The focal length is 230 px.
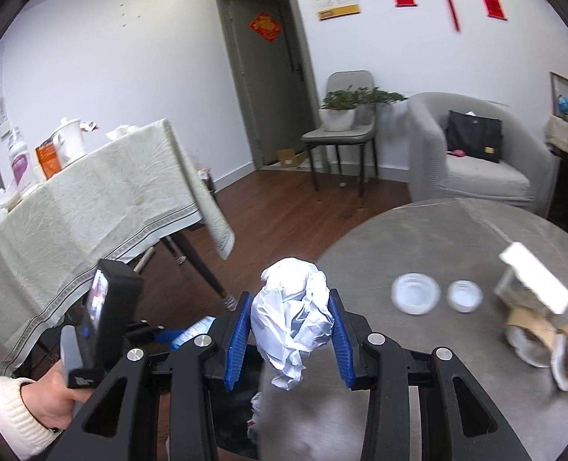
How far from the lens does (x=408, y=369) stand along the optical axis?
6.1 centimetres

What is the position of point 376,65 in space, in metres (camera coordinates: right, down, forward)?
(0.608, -1.105, 1.168)

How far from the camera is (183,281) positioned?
1097mm

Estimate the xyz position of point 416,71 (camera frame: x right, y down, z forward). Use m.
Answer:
(0.825, -1.011, 1.039)

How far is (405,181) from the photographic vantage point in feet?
4.965

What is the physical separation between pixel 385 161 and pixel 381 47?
844 millimetres

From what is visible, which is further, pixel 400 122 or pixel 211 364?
pixel 400 122

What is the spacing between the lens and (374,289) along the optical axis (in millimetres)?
198

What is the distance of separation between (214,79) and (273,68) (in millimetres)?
702

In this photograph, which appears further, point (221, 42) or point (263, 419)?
point (221, 42)

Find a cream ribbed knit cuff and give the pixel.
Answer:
[11, 416]

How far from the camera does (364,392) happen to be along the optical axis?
4.81 inches

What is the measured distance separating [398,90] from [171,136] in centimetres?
140.9

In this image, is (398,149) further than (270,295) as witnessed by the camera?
Yes

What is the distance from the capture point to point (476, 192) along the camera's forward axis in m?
0.708

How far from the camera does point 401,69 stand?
3.573 feet

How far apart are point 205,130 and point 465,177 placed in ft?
6.444

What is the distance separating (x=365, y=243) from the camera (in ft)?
0.839
